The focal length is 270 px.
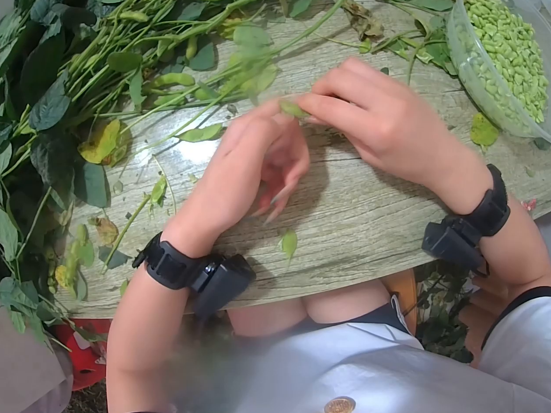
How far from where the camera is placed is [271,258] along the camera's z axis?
261 mm

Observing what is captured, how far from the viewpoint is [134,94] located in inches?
9.76

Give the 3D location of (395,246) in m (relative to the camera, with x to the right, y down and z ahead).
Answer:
(0.121, 0.040, 0.249)

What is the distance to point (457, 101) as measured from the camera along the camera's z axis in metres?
0.239

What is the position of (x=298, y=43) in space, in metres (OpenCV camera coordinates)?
(0.023, -0.178, 0.254)

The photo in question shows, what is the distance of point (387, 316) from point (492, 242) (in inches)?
12.21

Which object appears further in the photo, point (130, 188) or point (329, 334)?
point (329, 334)

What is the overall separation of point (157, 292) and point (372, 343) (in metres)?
0.339

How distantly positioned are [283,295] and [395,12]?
0.357 metres

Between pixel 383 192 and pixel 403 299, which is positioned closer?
pixel 383 192

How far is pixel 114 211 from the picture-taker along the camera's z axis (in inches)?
10.89

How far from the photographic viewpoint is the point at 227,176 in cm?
18.1

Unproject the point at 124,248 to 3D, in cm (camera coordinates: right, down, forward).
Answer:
(-17.7, 4.9, 27.6)

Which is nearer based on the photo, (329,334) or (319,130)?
(319,130)

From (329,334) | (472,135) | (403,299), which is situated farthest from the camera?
(403,299)

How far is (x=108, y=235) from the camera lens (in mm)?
276

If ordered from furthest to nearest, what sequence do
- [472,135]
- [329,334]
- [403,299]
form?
[403,299]
[329,334]
[472,135]

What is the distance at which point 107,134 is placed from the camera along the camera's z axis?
26.6cm

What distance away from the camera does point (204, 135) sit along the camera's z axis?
0.261 metres

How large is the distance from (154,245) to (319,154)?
172mm

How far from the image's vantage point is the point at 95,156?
269mm

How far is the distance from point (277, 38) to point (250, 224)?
0.204m

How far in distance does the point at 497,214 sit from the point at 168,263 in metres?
0.288
